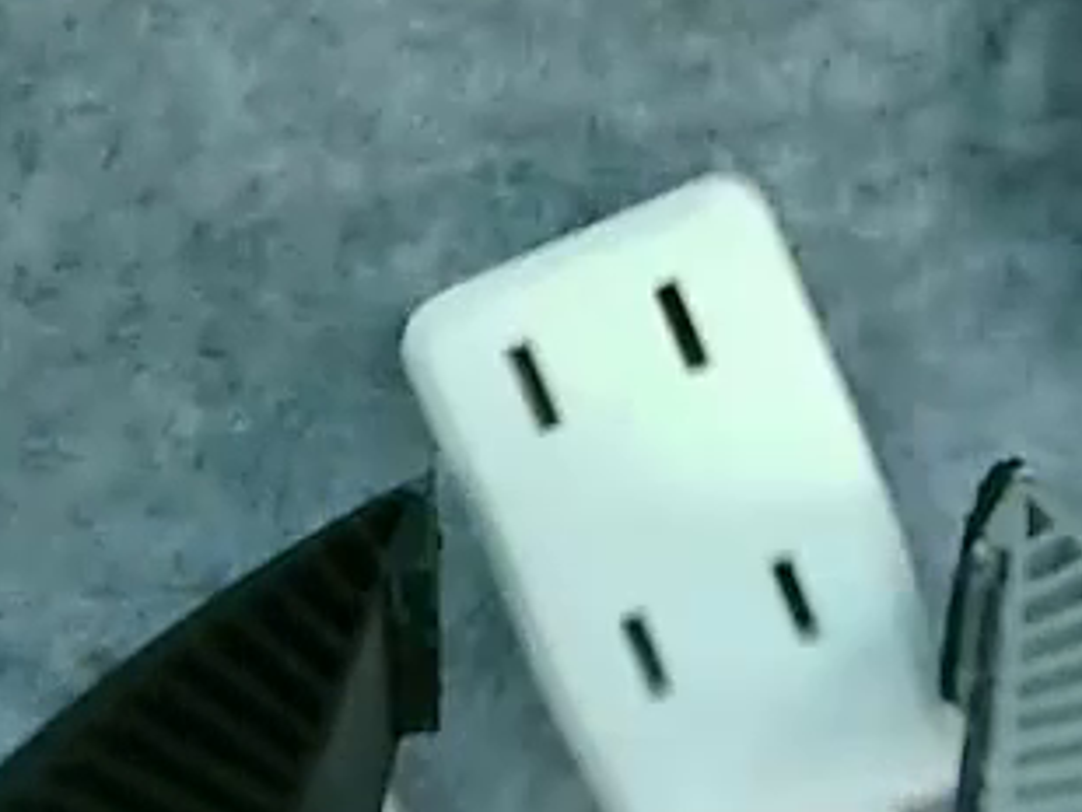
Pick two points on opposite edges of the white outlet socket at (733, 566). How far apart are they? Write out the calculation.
Physical size: about 3.1 cm
Endpoints: (527, 655), (888, 501)
Size in pixels = sqrt((888 - 527)^2 + (655 - 501)^2) = 392 px
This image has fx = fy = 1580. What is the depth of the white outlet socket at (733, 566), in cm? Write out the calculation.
Depth = focal length * physical size / size in pixels = 1580 * 3.1 / 392 = 12.5 cm
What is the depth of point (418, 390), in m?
0.139
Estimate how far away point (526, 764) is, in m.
0.140
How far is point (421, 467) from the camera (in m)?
0.140
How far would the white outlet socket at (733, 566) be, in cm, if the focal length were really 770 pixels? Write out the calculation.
Depth = focal length * physical size / size in pixels = 770 * 3.1 / 392 = 6.1 cm
